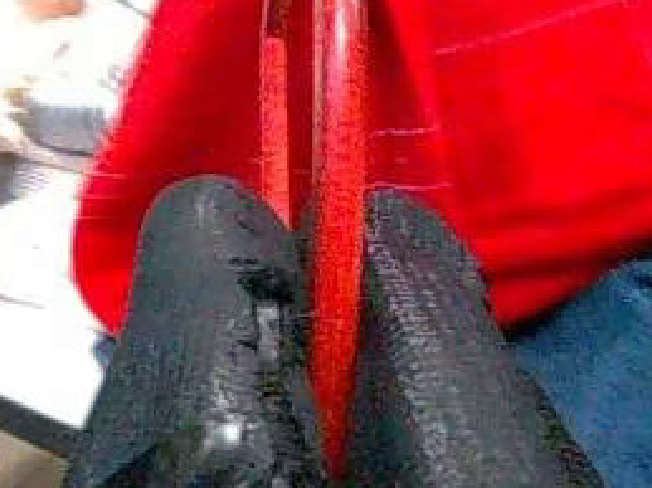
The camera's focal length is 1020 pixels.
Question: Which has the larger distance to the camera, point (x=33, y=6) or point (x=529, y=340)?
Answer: Point (x=33, y=6).

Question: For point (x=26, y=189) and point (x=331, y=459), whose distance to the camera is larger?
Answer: Point (x=26, y=189).

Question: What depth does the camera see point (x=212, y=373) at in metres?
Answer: 0.063 m.

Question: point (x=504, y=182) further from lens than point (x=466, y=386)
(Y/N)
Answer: Y.

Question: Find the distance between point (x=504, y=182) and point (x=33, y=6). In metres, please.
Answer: 0.300 m.

